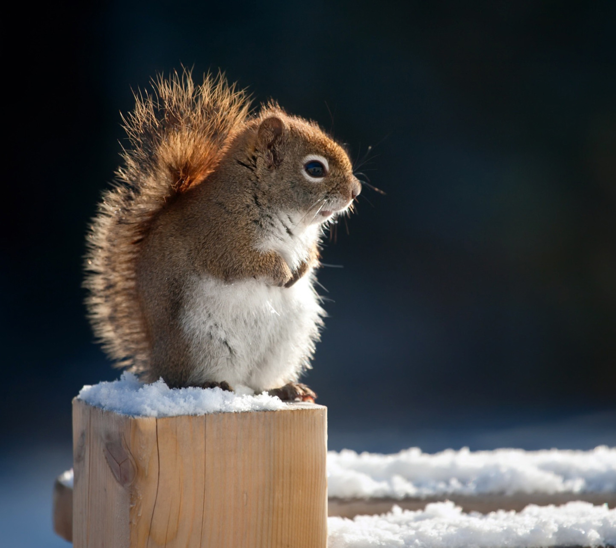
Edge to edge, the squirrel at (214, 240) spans 10.0 centimetres.
